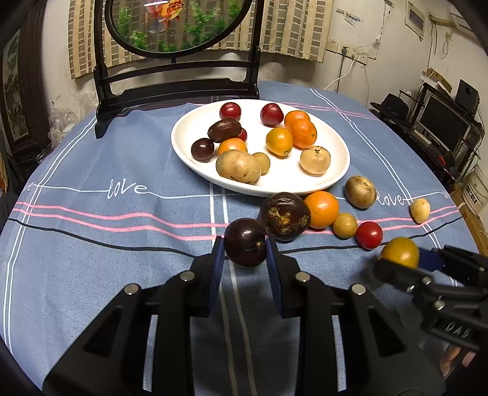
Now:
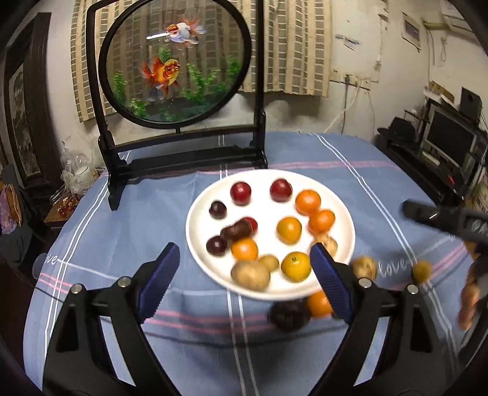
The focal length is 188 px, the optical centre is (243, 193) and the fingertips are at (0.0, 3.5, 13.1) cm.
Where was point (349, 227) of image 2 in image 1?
[342, 147]
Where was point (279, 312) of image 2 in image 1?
[272, 207]
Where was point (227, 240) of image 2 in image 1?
[214, 142]
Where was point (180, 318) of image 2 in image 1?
[152, 223]
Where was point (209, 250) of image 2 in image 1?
[194, 155]
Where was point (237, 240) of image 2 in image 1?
[225, 140]
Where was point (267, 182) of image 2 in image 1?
[258, 109]
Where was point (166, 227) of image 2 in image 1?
[152, 142]
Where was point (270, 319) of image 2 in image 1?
[260, 219]
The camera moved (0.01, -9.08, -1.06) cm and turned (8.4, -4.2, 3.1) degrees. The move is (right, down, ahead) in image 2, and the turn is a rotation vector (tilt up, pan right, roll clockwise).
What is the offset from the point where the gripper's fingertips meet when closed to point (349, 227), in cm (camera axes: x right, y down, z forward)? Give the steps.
Match in image 1: (342, 147)
Lens distortion: too large to triangulate
Depth ≈ 25.3 cm
Right of the camera ≈ 16.2 cm
Down from the camera ≈ 5.2 cm
From the fingertips = (right, down, depth) - fingertips = (16.2, 5.2, 25.3) - (0.0, 3.5, 13.1) = (16.2, 1.7, 12.2) cm
If I closed now, would that point be between the fingertips? no
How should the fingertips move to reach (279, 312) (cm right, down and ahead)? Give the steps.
Match in image 1: (272, 207)
Lens distortion: too large to triangulate
Depth ≈ 16.2 cm
Right of the camera ≈ 3.7 cm
Down from the camera ≈ 12.3 cm
From the fingertips = (right, down, depth) - fingertips = (3.7, 12.3, 16.2) - (0.0, 3.5, 13.1) = (3.7, 8.8, 3.1) cm
If I closed now, would that point be between the fingertips? no
